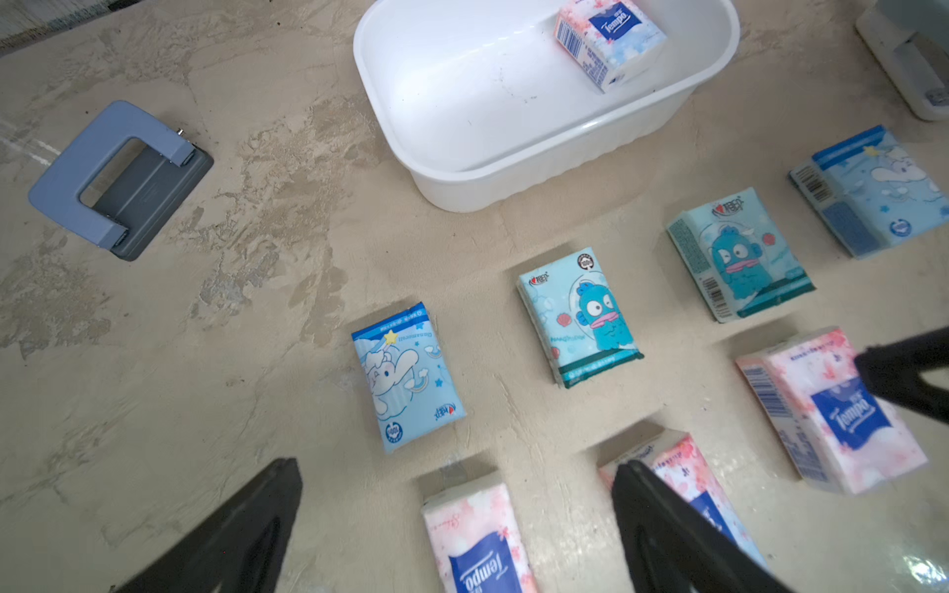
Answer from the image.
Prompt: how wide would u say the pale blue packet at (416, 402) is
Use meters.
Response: 0.047

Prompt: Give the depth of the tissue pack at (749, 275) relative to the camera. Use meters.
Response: 0.205

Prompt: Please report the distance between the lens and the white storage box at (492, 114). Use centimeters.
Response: 27.7

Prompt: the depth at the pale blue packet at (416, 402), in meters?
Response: 0.197

